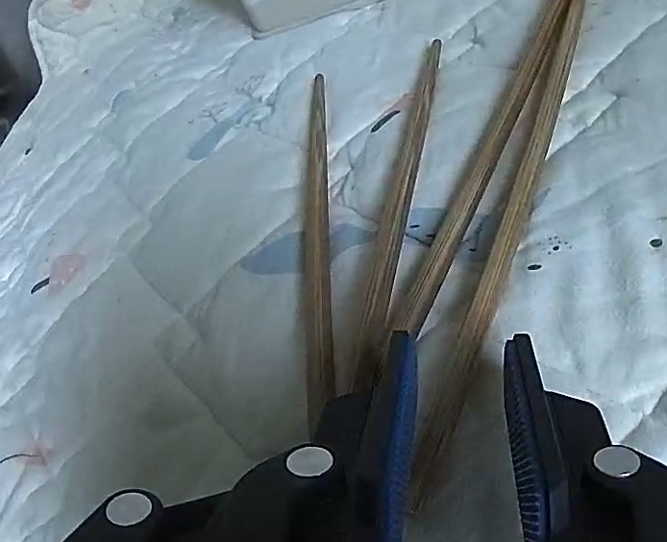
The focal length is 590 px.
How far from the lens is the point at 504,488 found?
0.383 ft

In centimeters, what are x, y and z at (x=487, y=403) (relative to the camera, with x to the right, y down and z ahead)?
(3.5, 3.1, 13.1)

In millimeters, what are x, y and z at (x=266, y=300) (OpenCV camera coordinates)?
(-21, 9, 187)

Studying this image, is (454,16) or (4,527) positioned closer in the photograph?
(4,527)

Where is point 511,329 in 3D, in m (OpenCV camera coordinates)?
(0.043, 0.015, 0.140)

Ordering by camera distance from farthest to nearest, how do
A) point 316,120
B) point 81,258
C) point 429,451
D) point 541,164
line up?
point 81,258, point 316,120, point 541,164, point 429,451

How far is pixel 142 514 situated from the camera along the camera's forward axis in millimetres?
74

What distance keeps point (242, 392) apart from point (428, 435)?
0.200 feet

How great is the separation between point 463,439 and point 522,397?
1.27 inches

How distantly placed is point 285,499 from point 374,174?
142 mm

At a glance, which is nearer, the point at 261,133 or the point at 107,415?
the point at 107,415

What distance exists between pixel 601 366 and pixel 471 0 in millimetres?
198

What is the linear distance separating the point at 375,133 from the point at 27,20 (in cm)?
53.3

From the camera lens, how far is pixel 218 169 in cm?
25.2

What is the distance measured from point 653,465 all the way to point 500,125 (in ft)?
0.44

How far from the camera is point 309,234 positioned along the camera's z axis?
19.5cm

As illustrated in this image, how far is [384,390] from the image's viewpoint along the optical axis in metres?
0.10

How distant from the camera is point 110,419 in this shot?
0.19 metres

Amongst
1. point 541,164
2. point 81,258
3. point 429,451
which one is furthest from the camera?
point 81,258

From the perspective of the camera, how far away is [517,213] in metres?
0.16

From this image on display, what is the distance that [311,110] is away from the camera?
24.7 centimetres

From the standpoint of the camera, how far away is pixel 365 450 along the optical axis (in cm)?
8.7

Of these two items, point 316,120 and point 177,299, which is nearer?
point 177,299
